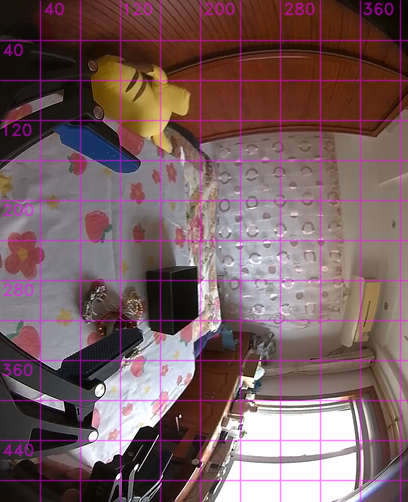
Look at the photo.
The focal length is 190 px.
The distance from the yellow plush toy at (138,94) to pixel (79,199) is 473 millimetres.
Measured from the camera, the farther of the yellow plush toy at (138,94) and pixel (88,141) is the yellow plush toy at (138,94).
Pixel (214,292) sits 1537 millimetres from the camera.
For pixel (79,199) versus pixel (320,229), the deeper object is pixel (320,229).
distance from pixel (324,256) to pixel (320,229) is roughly 304 millimetres
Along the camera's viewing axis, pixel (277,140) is 1844 millimetres out.
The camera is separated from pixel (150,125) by 576 millimetres.
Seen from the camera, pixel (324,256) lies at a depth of 1818 millimetres.
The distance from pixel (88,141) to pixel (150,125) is 656 millimetres.
